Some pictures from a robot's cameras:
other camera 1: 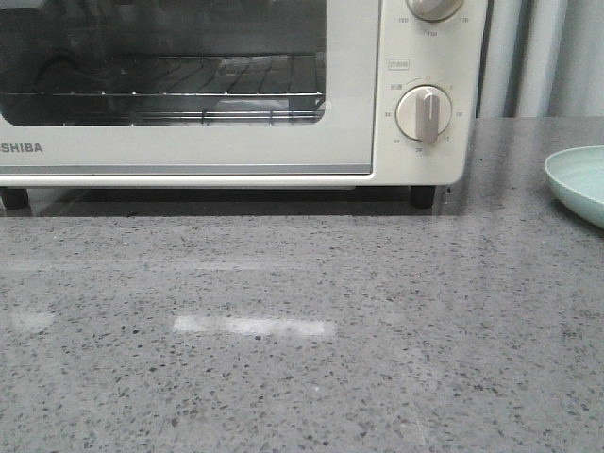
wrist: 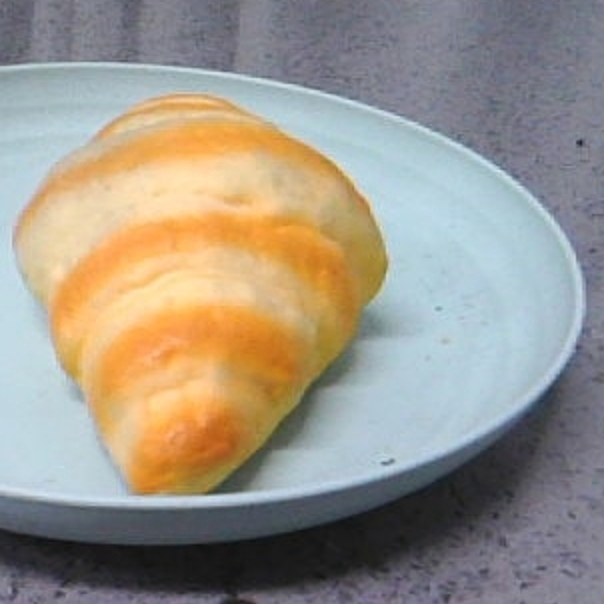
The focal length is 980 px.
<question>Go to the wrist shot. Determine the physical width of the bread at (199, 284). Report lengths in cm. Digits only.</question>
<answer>7.4</answer>
